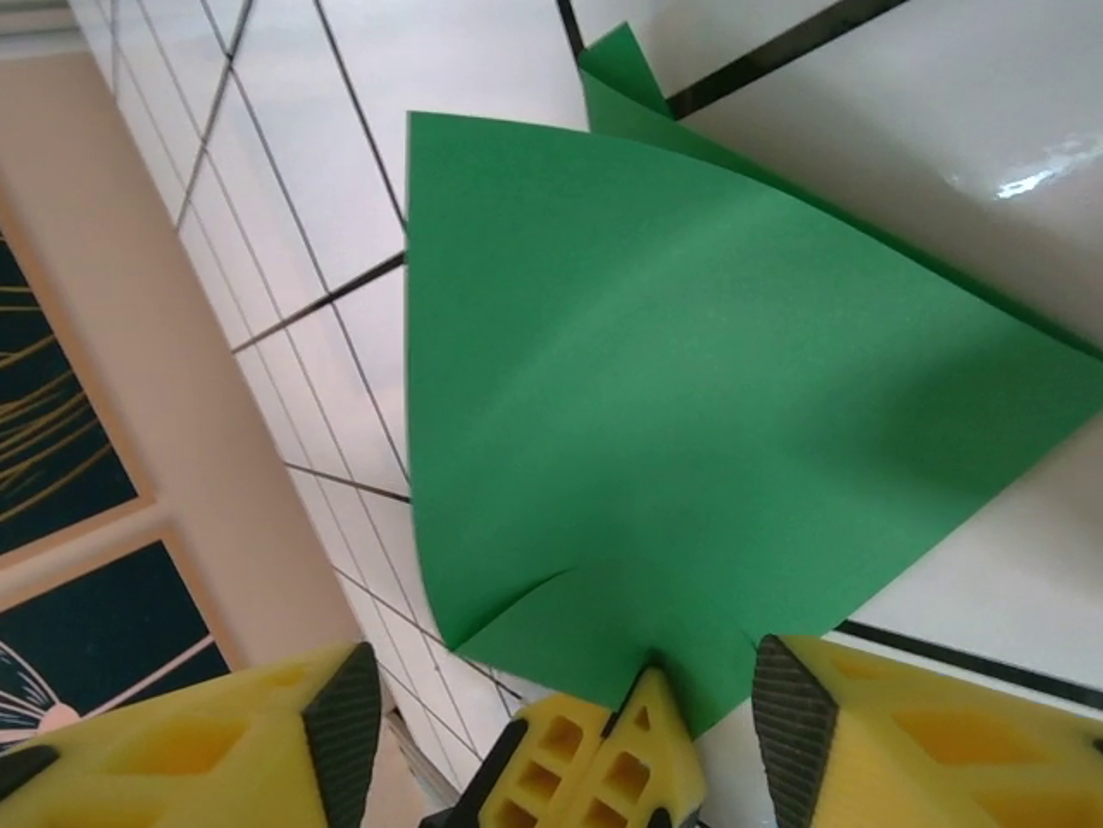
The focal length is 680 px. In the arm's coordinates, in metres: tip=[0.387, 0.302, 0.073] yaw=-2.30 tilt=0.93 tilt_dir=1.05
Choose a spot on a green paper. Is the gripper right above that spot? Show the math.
Green paper: pixel (702, 409)
Going straight down, the gripper lands at: (813, 498)
Offset right in the picture ~ -0.023 m
Offset up in the picture ~ 0.010 m
Picture right, in the arm's axes = (cos(yaw), sin(yaw)) = (cos(-2.30), sin(-2.30)) = (-0.666, -0.746)
Picture up, in the arm's axes = (-sin(yaw), cos(yaw)) = (0.746, -0.666)
Move = offset right * picture right + offset up * picture up = -0.023 * (-0.666, -0.746) + 0.010 * (0.746, -0.666) = (0.023, 0.010) m
Target = tip + move = (0.387, 0.302) + (0.023, 0.010) = (0.410, 0.312) m
Distance to move = sqrt(0.023**2 + 0.010**2) = 0.025 m
Lined up (within 0.02 m)? 0.025 >= 0.02, so no
